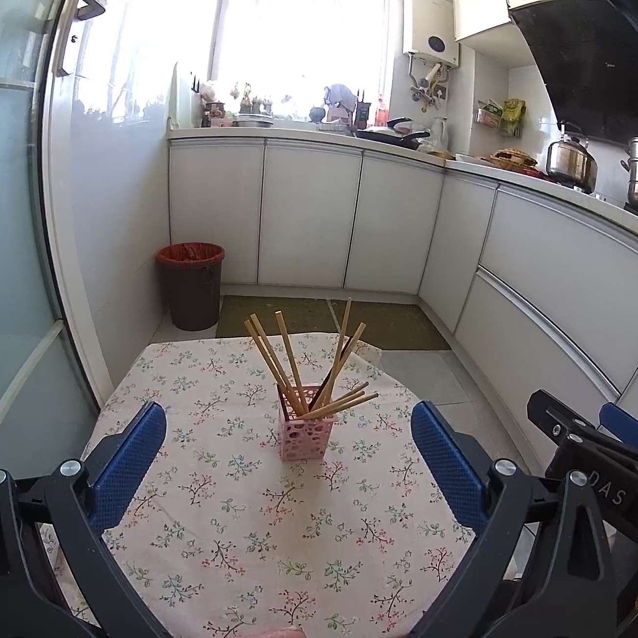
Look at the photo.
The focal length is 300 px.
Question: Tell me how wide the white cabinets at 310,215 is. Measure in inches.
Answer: 15.6 inches.

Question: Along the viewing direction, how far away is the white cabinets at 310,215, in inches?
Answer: 48.5 inches.

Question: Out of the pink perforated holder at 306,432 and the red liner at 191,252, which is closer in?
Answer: The pink perforated holder.

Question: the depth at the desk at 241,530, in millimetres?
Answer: 328 millimetres.

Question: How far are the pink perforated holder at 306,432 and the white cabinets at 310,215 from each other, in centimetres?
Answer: 102.5 centimetres.

